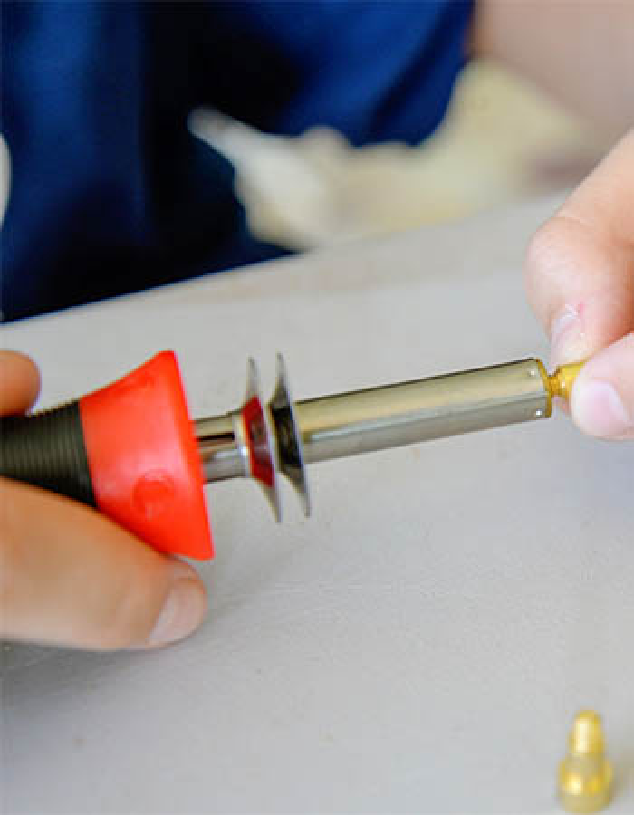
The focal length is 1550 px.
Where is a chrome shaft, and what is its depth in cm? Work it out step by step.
Location: (366, 421)
Endpoints: (200, 450), (547, 388)
Size in pixels = √((547 - 200)² + (450 - 388)²) = 352 px
Actual size ≈ 7.8 cm
Depth = focal length · actual size / size in pixels = 1550 · 7.8 / 352 = 34.3 cm
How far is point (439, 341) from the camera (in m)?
0.448
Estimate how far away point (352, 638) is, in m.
0.361
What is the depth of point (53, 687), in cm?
35.8
